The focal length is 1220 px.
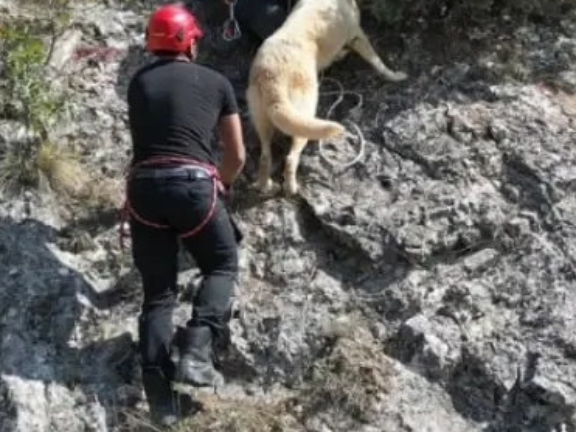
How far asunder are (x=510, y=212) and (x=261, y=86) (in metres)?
1.45

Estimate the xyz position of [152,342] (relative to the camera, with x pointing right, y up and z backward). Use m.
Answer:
(-0.59, -0.56, -5.57)

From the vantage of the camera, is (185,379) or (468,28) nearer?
(185,379)

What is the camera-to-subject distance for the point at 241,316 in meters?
6.02

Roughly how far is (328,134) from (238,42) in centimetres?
129

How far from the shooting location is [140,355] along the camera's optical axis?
5.66 m

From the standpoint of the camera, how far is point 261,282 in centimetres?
618

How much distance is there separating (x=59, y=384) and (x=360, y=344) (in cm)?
138

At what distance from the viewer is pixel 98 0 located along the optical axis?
7508 millimetres

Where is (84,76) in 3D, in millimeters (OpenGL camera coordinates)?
(-1121, 780, -7042)

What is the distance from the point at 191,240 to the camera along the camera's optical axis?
5.75 meters

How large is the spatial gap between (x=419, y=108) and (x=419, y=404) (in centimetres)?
190

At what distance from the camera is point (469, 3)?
23.5ft

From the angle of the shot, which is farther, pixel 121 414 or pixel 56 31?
pixel 56 31

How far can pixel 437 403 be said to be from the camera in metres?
5.71

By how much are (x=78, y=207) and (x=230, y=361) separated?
3.90ft

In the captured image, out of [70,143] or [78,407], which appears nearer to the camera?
[78,407]

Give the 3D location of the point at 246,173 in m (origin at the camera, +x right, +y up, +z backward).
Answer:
(-0.21, 0.23, -6.57)

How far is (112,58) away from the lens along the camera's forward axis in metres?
7.18

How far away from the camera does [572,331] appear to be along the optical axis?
19.1 ft

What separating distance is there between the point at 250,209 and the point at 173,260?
0.81 metres
